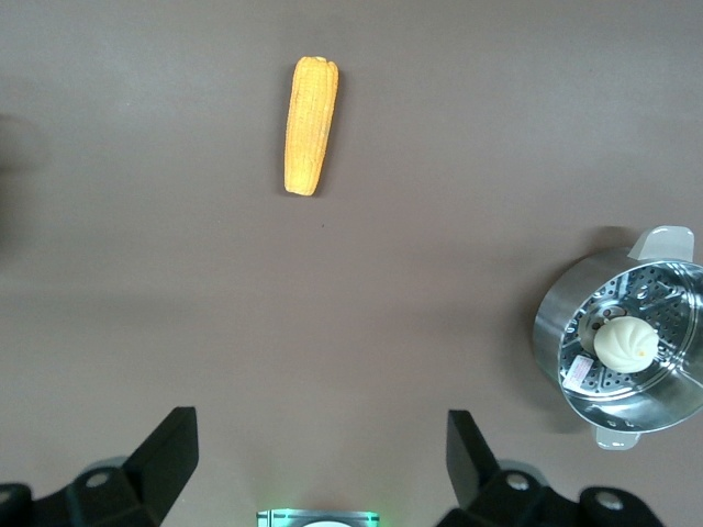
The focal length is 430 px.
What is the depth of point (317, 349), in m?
0.603
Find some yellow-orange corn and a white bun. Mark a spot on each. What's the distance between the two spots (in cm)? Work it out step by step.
Yellow-orange corn: at (309, 124), depth ≈ 47.8 cm
White bun: at (624, 344), depth ≈ 56.6 cm
Difference across the image ≈ 49.1 cm
Depth difference = 56.6 − 47.8 = 8.8 cm
Distance = √(difference across the image² + depth difference²) = √(49.1² + 8.8²) = 49.9 cm
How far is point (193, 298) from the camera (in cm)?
57.8
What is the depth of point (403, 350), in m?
0.607
